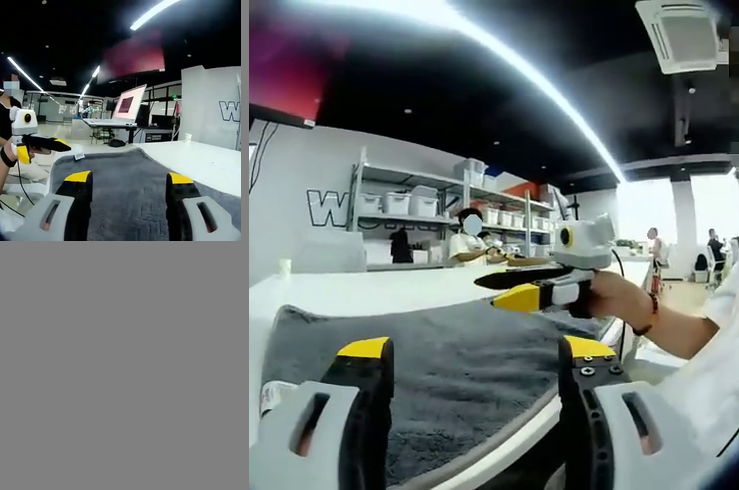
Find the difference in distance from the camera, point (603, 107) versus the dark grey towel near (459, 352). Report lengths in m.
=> ~2.13 meters
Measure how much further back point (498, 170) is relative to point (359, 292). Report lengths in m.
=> ~3.79 meters
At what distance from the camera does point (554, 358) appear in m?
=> ~0.22 meters
